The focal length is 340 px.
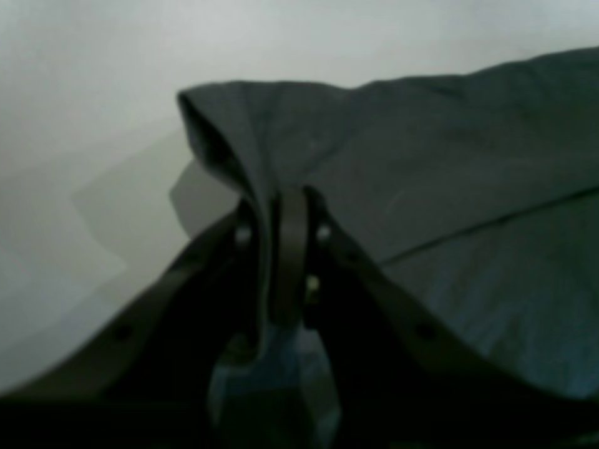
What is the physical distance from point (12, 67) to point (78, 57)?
0.064ft

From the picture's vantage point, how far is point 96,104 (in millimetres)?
108

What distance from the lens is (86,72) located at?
0.350 ft

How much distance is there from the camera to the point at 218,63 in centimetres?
12.0

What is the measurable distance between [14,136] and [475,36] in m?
0.19

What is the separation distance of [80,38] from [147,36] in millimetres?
21

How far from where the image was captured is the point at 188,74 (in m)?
0.12

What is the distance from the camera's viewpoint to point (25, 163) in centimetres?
10.3

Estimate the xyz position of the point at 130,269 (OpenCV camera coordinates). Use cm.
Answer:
(-5.9, 1.6, 11.5)

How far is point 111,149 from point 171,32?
4.5cm

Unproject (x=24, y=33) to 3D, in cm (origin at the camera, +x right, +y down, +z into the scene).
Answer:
(-8.6, -6.0, 10.0)

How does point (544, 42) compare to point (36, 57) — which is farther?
point (544, 42)

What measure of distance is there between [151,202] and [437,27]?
139 millimetres

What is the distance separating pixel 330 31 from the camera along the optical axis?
0.438 feet

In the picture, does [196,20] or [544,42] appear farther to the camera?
[544,42]

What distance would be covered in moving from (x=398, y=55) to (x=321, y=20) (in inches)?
1.39

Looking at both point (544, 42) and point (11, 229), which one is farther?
point (544, 42)

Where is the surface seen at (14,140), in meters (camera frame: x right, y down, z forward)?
(-0.091, -0.027, 0.101)

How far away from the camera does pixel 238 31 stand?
122 mm

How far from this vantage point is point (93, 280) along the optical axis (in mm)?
112

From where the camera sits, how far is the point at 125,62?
0.361ft
